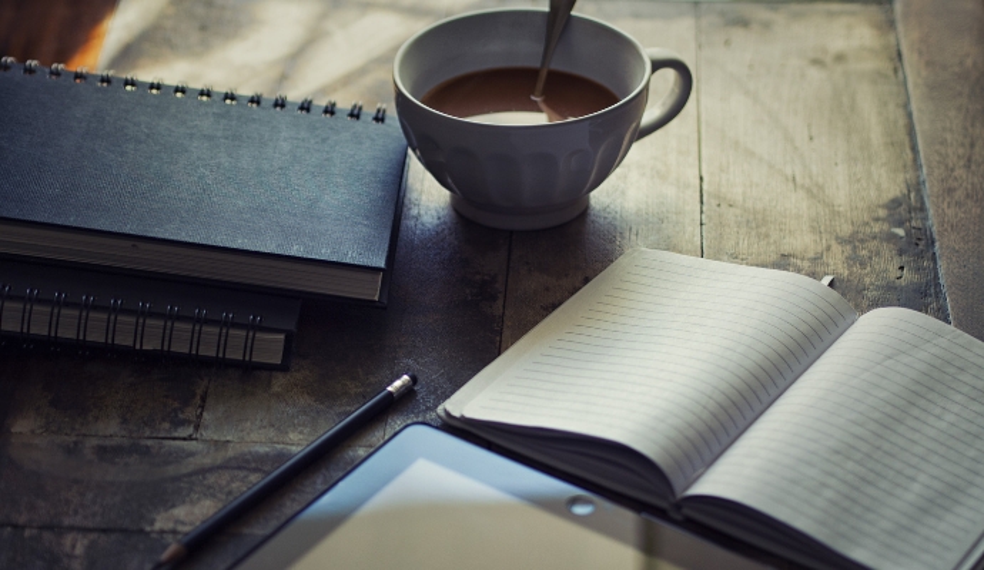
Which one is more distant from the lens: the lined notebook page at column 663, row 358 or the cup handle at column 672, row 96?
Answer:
Of the two, the lined notebook page at column 663, row 358 and the cup handle at column 672, row 96, the farther is the cup handle.
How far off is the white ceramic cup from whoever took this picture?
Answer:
The distance from the camera to the white ceramic cup is 638 mm.
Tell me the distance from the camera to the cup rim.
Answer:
Relative to the camera, the cup rim sits at a depth of 629 mm.
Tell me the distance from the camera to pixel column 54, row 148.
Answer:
In this image, the depth of pixel column 54, row 148 is roughly 659 mm.
